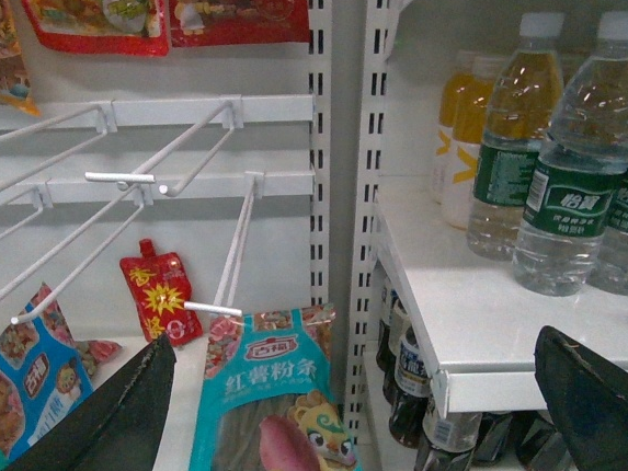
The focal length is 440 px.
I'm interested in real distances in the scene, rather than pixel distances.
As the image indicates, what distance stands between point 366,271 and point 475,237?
0.811ft

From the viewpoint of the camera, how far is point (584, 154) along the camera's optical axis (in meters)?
0.334

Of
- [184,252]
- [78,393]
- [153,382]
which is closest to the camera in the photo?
[153,382]

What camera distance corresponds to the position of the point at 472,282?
414mm

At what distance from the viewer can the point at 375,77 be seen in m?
0.555

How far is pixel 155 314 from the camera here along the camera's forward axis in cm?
66.2

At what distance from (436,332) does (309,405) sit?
23.4 cm

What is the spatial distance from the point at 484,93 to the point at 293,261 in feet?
1.151

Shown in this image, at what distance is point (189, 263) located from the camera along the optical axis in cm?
65.3

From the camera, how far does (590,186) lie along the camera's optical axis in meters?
0.339

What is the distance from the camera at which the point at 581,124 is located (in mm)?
330

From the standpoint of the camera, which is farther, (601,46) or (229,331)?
(229,331)

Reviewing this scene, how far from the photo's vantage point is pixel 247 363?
0.601 m

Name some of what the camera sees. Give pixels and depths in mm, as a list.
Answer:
- shelf (479, 335): 344 mm

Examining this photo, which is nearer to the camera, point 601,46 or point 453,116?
point 601,46

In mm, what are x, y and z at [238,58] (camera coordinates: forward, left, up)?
(525, 88, 207)

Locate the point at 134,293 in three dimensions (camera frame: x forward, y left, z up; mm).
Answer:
(654, 268, -87)

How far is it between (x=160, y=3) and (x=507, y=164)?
15.12 inches
